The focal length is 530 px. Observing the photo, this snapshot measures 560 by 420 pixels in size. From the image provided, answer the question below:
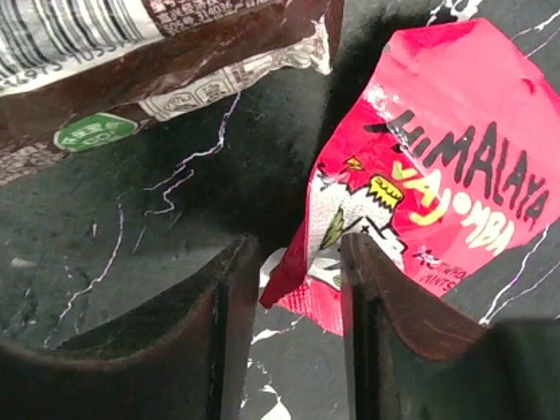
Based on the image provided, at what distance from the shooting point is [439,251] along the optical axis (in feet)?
0.491

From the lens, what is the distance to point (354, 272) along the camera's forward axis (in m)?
0.111

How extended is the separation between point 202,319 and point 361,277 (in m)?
0.034

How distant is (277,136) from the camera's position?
14.1 cm

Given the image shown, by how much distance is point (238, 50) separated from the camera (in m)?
0.097

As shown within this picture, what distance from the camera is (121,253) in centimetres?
15.2

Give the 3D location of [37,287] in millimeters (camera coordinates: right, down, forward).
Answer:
(-66, 21, 152)

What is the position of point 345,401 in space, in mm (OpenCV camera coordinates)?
(26, 76, 212)

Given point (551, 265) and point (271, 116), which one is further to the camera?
point (551, 265)

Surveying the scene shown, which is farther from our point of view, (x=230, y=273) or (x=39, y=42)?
(x=230, y=273)

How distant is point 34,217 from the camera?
141 millimetres

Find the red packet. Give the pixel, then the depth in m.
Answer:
[463, 164], 0.137 m

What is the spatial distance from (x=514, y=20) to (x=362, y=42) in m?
0.044

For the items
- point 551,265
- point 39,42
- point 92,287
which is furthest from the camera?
point 551,265

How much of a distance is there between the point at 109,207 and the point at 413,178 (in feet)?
0.263

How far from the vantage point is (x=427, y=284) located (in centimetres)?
16.0

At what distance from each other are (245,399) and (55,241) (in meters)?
0.092

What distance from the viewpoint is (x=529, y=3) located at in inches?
5.27
